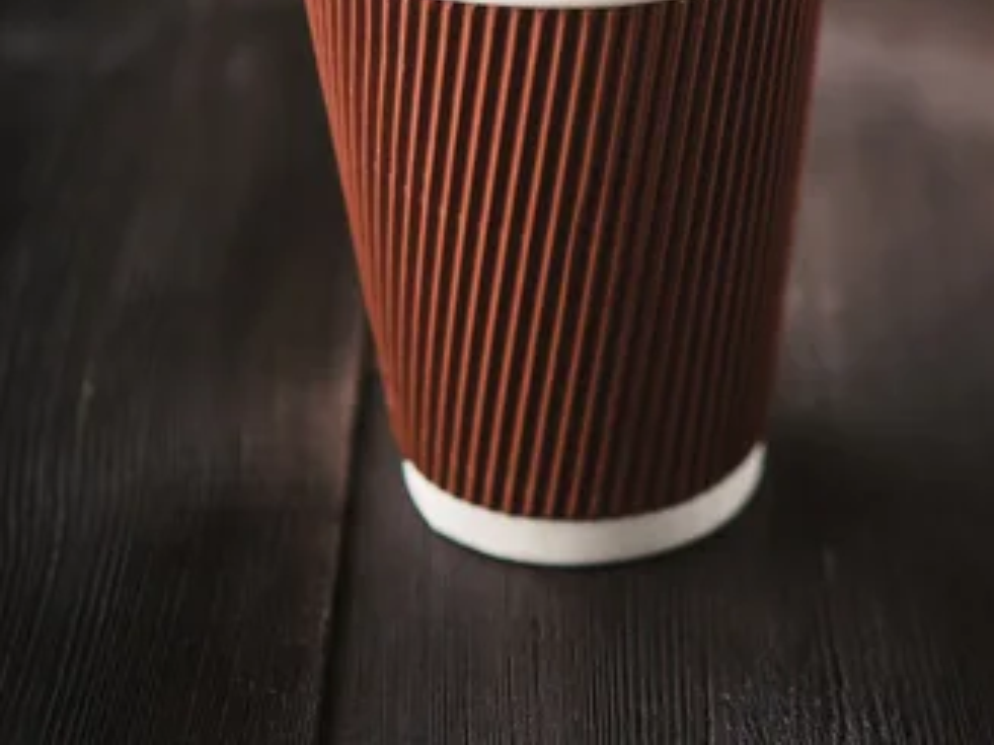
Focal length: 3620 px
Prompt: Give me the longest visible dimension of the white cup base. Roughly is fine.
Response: 0.05 meters

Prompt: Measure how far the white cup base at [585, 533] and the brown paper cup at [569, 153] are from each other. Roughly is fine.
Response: 0.07 meters

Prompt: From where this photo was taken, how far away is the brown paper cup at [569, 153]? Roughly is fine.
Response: 0.54 meters

